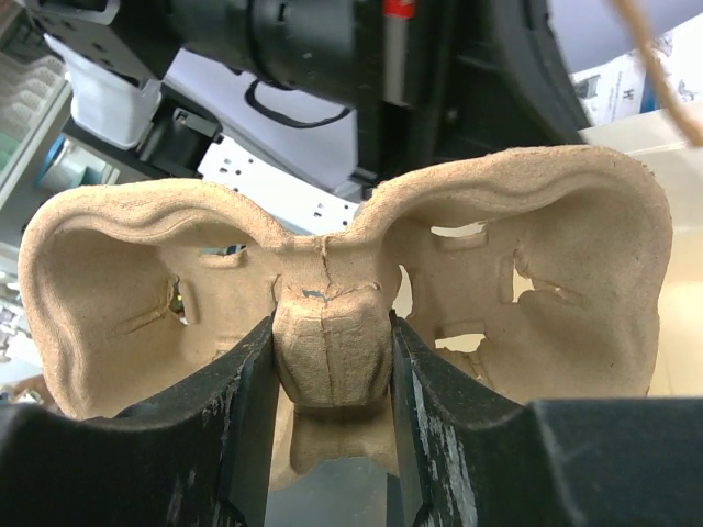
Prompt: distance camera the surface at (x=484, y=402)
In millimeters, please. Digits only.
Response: 73

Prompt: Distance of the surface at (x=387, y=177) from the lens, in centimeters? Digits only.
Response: 18.0

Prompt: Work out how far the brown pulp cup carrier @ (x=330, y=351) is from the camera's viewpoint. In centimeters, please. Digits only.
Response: 12.8

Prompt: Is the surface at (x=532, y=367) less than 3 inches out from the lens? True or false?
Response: false

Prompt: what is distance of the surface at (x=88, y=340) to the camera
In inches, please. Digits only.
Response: 6.0

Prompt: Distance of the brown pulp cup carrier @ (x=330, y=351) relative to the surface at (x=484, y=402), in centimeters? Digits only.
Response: 6.2

